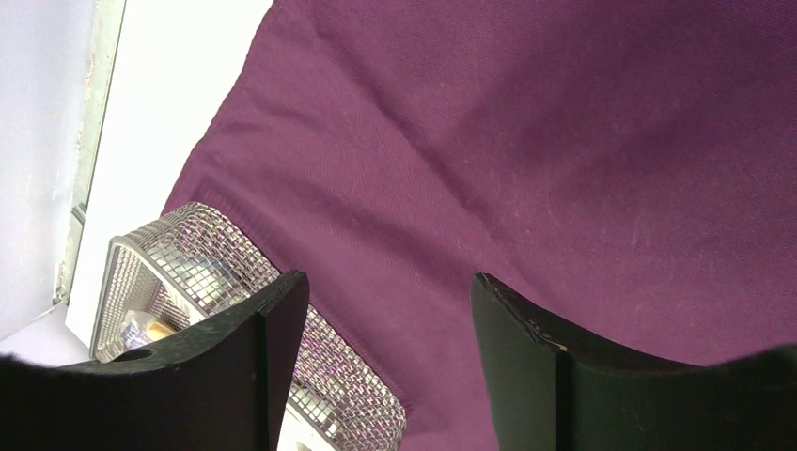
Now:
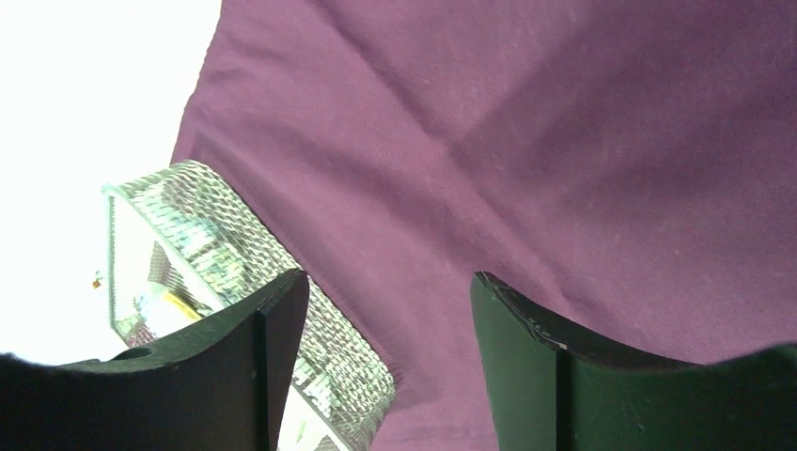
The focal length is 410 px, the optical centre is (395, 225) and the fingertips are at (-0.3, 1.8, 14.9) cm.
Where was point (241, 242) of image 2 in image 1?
[246, 279]
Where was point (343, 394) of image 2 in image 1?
[351, 420]
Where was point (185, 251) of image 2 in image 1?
[189, 288]
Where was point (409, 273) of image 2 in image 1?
[430, 321]
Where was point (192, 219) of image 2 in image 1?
[196, 257]
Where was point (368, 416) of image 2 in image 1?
[376, 441]
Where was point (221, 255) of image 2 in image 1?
[226, 291]
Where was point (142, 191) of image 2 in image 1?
[148, 238]
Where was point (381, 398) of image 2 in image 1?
[389, 426]
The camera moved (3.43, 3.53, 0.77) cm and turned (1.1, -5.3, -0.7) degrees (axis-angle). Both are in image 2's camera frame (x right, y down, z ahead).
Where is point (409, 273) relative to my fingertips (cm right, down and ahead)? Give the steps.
Match in image 1: (430, 321)
Lens distortion: small
With the camera's turn undone = (430, 321) rotated by (-1.1, 5.3, 0.7) degrees = (468, 331)
Shift in x = 468 − 409 = 59 px
Pixels from centre = 468 − 395 = 73 px
Depth = (focal length × move right − pixels from centre × move ahead) / shift = (410 × 3.43 − 73 × 0.77) / 59 = (1406.3 − 56.21) / 59 = 1350.09 / 59 = 22.9 cm
Right of the camera = (x − centre x) × depth / focal length = (409 − 395) × 22.9 / 410 = 0.8 cm
Down from the camera = (y − centre y) × depth / focal length = (273 − 225) × 22.9 / 410 = 2.7 cm
Offset = (right, down, depth) − fingertips = (0.8, 2.7, 22.9) − (-0.3, 1.8, 14.9) = (1.1, 0.9, 8.0) cm
Between the fingers? no
